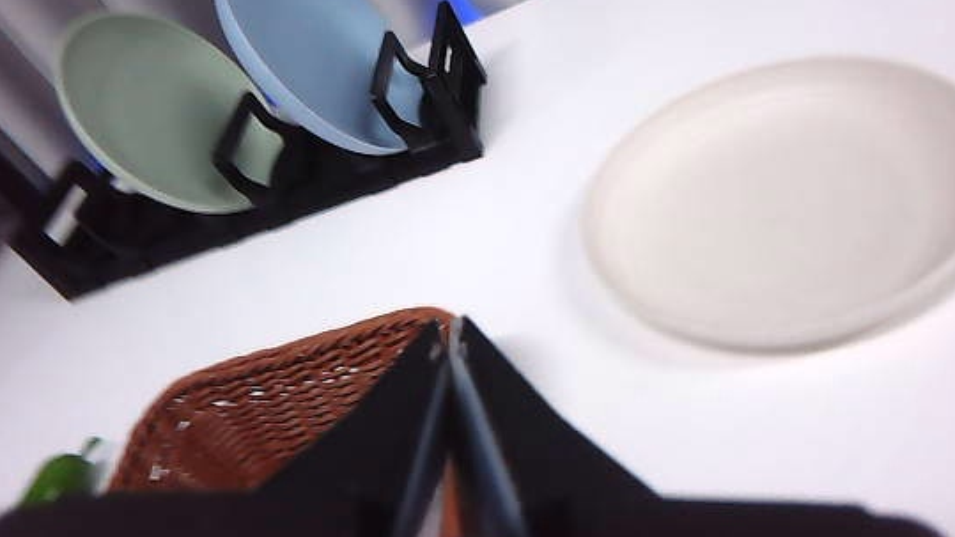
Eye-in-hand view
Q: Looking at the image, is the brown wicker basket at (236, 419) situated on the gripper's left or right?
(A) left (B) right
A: (A)
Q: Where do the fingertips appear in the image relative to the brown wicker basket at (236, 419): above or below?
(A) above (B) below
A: (A)
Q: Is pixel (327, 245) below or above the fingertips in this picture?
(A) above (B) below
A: (A)
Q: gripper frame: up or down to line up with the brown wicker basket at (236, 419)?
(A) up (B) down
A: (B)
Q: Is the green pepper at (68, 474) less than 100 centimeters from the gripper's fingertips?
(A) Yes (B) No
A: (A)
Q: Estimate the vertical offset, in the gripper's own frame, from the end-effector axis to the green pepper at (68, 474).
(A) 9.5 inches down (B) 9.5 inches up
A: (A)
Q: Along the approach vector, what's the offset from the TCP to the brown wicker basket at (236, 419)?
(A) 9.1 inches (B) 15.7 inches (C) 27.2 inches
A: (A)
